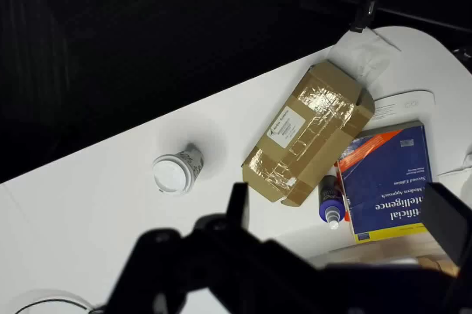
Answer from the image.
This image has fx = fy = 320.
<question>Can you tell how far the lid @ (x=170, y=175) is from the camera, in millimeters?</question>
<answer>652 mm, roughly.</answer>
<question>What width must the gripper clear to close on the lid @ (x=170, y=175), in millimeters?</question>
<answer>70 mm, roughly.</answer>
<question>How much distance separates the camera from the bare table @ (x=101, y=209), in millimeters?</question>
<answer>It's about 840 mm away.</answer>
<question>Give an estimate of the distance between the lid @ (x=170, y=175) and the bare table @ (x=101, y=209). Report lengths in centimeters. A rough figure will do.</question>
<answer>Roughly 32 cm.</answer>
